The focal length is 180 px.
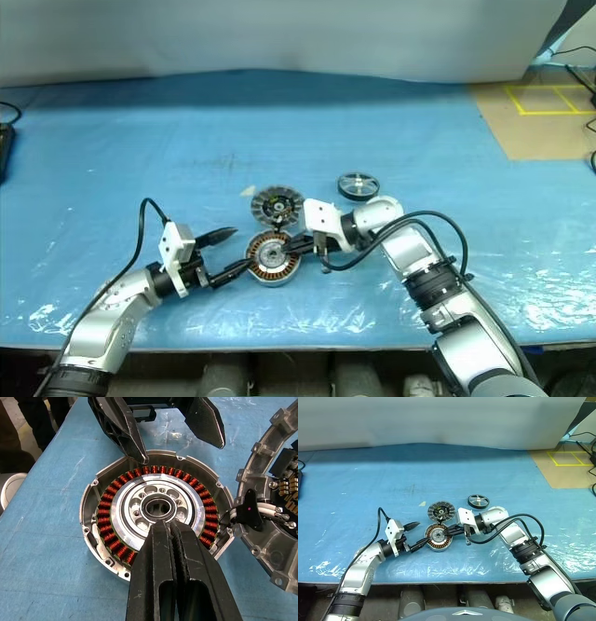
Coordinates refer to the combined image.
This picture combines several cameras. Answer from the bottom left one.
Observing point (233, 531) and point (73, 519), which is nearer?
point (233, 531)

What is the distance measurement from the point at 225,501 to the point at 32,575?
0.146 m

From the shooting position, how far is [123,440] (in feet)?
0.390

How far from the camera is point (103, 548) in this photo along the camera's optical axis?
0.117 meters

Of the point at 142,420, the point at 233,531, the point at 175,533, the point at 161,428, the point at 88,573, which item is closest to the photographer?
the point at 175,533

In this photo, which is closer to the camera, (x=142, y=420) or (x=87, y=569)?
(x=87, y=569)

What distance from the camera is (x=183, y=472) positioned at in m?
0.143

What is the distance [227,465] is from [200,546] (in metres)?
0.157

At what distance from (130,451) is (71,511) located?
82 millimetres

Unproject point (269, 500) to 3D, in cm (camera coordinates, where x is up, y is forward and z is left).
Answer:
(0.5, 9.6, -6.5)

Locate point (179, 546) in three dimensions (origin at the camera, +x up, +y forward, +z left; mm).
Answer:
(-14, 70, -12)

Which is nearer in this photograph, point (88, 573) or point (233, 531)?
point (233, 531)

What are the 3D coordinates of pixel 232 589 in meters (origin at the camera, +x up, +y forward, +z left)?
(-0.056, 0.127, -0.060)

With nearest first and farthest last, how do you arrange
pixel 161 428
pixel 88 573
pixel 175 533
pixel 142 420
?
pixel 175 533 < pixel 88 573 < pixel 142 420 < pixel 161 428

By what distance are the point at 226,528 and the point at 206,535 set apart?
13 mm

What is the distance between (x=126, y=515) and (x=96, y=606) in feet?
0.214

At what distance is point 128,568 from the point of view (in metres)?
0.108

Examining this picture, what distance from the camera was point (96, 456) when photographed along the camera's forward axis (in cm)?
20.5

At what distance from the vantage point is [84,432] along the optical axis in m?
0.231

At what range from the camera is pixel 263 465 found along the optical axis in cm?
10.3

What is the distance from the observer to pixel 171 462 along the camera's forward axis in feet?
0.463

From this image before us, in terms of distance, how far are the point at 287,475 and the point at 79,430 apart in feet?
0.742

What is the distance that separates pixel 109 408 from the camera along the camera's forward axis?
0.380 ft
